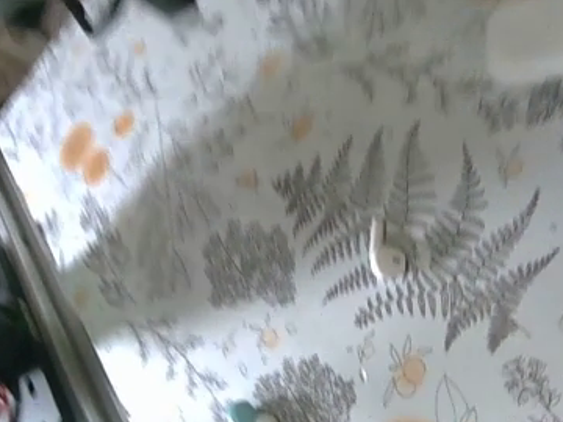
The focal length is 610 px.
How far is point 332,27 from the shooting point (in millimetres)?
371

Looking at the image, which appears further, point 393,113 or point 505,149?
point 393,113

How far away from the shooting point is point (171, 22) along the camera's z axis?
47.4 centimetres

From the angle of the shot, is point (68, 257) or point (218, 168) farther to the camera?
point (68, 257)

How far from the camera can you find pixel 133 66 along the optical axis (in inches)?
18.97

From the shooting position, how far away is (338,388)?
284 millimetres

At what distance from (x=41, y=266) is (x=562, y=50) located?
1.238 ft

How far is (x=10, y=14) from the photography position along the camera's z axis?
235 mm

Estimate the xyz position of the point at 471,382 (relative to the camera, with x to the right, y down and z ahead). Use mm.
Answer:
(78, 71, 250)

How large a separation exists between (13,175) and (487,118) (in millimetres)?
415

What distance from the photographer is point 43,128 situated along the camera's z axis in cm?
53.2

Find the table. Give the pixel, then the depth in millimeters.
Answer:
[277, 200], 347 millimeters

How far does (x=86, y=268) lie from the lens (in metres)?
0.43

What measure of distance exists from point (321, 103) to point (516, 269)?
0.491 feet

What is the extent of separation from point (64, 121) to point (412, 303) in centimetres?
35.9

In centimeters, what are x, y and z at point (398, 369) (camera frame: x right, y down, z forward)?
(5.2, 7.1, 27.0)

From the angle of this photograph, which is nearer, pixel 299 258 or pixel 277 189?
pixel 299 258

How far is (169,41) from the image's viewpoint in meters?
0.47
